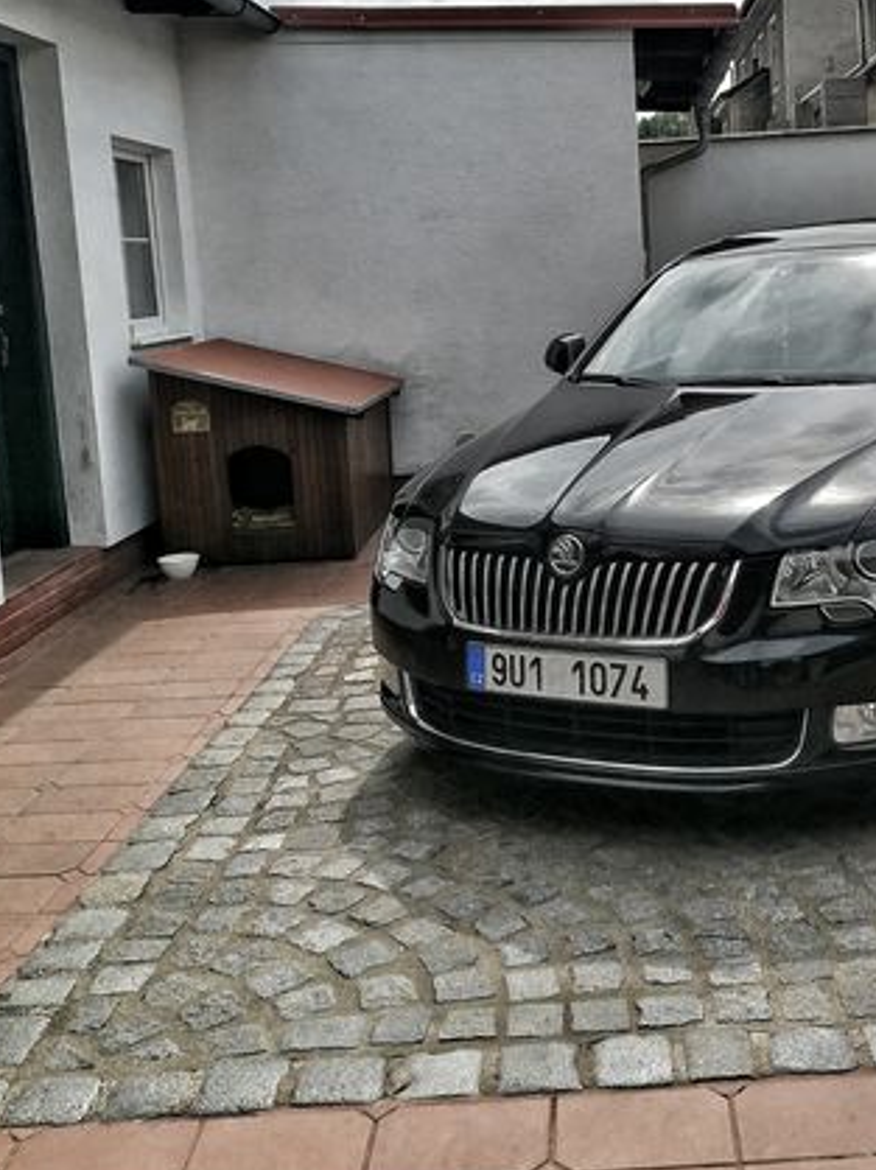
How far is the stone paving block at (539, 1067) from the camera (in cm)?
253.9
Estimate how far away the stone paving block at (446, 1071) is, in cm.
252.3
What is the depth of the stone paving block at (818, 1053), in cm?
254.5
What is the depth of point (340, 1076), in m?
2.523
